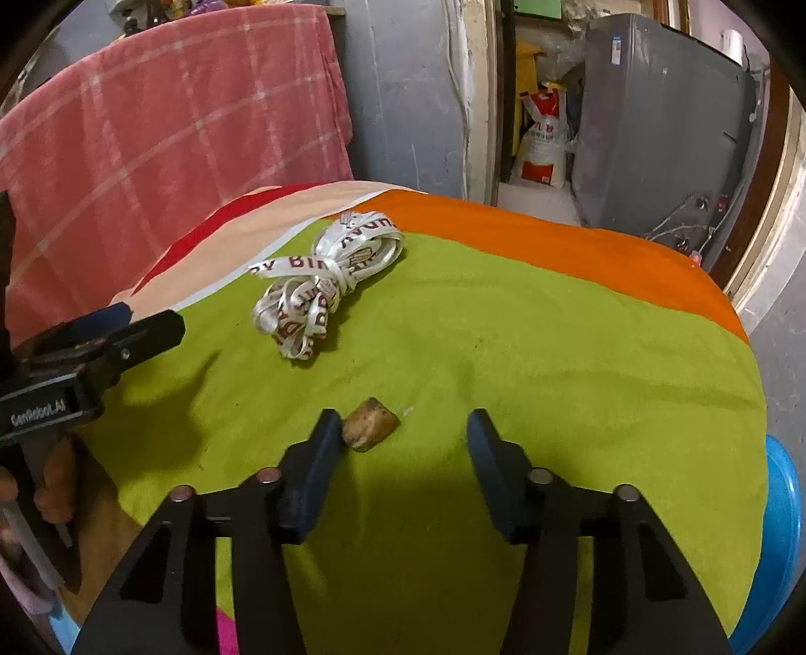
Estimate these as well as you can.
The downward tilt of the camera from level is 51 deg.
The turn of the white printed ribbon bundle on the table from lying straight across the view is 58 deg.
